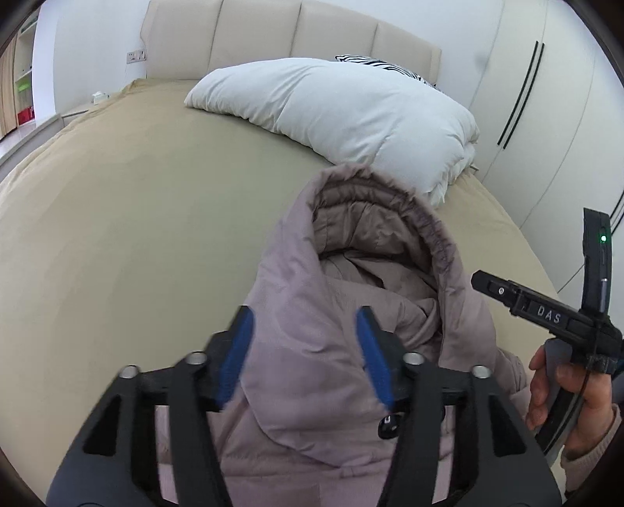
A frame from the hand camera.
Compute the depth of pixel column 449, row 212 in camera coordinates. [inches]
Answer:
21.5
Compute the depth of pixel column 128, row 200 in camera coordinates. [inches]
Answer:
13.8
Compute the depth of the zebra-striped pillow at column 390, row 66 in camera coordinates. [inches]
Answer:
24.0
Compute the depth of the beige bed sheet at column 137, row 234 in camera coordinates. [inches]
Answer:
12.1
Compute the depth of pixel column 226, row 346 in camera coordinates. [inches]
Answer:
3.3
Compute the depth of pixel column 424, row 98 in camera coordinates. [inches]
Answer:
17.2
